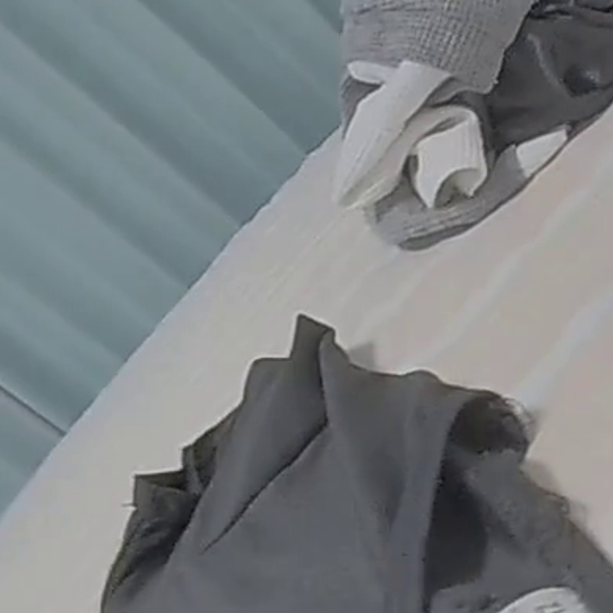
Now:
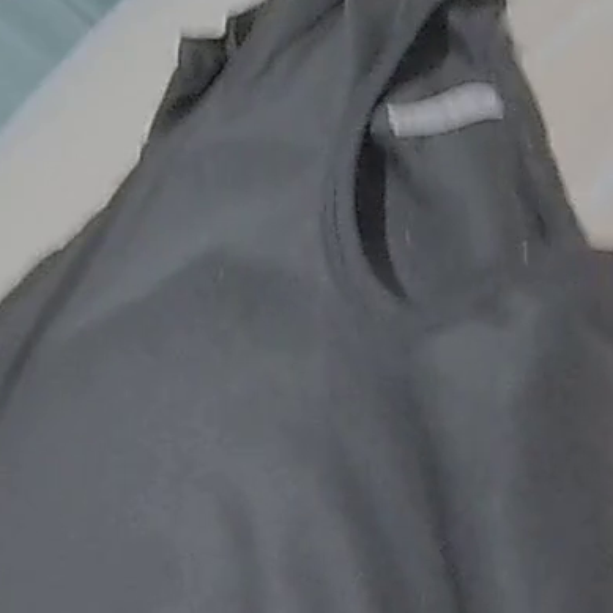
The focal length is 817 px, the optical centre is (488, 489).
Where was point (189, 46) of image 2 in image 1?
[145, 486]
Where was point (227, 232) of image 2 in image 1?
out of view
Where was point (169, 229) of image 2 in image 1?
out of view
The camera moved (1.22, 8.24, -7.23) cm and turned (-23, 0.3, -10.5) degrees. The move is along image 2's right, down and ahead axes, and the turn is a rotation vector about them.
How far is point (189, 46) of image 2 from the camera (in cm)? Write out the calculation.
Same point in image 1: (145, 486)
Lens distortion: too large to triangulate
Depth by eye ≈ 41.5 cm
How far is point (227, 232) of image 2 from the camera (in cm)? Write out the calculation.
Same point in image 1: out of view, so can't triangulate
Depth by eye ≈ 28.5 cm
